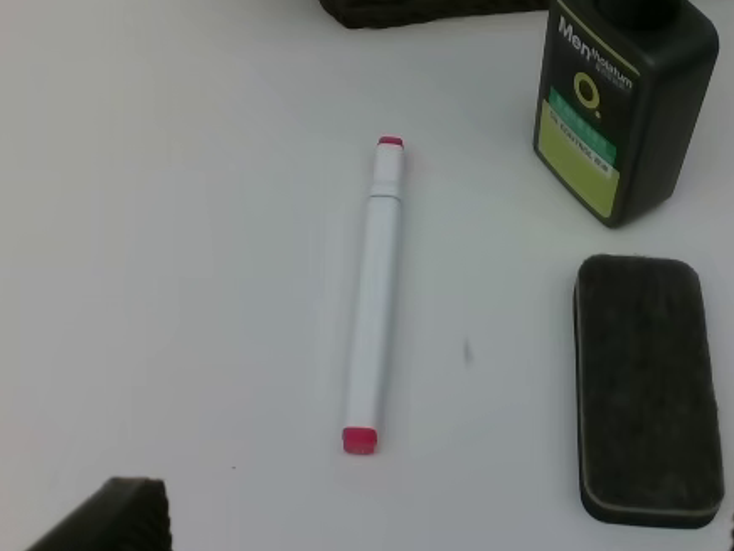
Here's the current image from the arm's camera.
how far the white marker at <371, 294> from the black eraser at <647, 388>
4.6 inches.
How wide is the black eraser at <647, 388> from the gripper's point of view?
2.0 inches.
